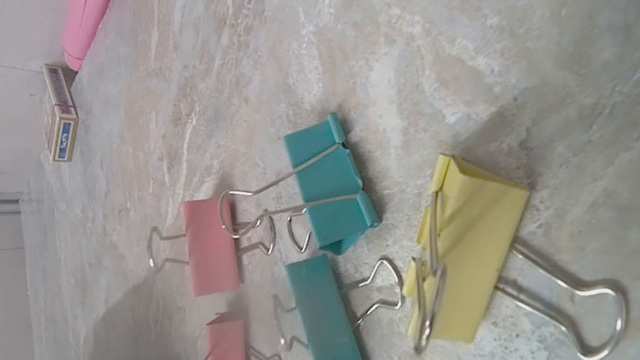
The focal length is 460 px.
[INFO] width of the teal clip at (328, 179) in scene: 0.025 metres.
[INFO] the teal clip at (328, 179) overall length: 0.052 metres.
[INFO] the teal clip at (328, 179) vs the pink binder clip at (214, 253) closest: The teal clip.
